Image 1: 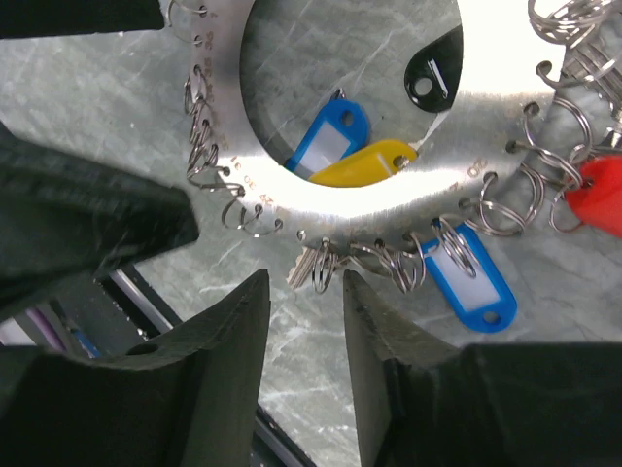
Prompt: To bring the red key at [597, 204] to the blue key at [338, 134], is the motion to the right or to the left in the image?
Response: Left.

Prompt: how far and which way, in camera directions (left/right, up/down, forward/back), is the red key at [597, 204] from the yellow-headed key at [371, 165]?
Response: 6.7 centimetres right; 1.6 centimetres down; 2.7 centimetres back.

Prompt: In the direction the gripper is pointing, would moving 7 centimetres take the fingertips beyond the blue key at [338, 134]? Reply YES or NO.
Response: YES.

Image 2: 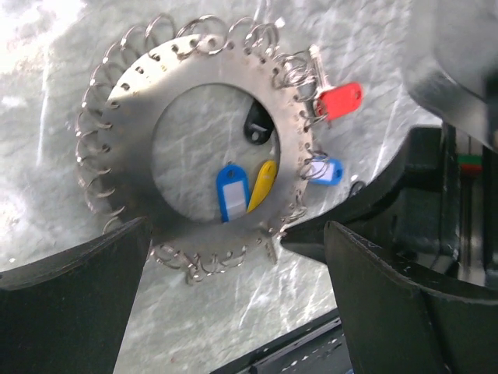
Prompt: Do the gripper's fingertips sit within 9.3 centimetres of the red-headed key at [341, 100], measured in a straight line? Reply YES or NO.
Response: NO.

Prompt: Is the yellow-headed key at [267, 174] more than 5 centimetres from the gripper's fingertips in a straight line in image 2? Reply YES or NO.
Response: YES.

